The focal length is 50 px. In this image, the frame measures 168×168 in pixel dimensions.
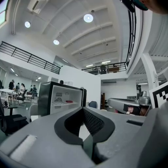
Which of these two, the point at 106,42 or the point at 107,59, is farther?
the point at 107,59

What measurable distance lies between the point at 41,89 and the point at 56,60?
5.501 metres

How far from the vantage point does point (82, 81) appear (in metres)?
2.991

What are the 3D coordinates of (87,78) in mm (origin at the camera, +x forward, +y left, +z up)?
(2857, -219, 335)

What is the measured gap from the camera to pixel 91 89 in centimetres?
257.8

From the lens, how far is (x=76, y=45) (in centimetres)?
448.3

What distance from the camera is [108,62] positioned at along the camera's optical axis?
5.699 metres

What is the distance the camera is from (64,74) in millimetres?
4040

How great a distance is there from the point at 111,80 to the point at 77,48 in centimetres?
482.7

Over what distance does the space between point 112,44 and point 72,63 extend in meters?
5.061

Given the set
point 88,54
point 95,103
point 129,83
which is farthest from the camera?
point 88,54

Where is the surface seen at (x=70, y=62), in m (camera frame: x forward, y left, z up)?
(5.751, 1.653, 2.723)

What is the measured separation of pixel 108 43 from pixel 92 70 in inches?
124.32

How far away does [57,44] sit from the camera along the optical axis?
3.277 m

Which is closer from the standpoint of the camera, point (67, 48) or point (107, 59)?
point (67, 48)

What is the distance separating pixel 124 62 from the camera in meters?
3.186

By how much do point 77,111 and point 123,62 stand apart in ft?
15.979

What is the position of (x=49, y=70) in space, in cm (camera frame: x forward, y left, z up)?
(388.7, 315.6, 126.9)

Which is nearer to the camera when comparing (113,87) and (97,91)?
(97,91)

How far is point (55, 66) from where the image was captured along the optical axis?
4376 mm

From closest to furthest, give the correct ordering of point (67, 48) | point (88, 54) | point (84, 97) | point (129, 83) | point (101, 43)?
point (84, 97)
point (129, 83)
point (101, 43)
point (67, 48)
point (88, 54)

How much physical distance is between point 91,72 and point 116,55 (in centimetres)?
401.6

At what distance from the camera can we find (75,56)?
618.0 cm
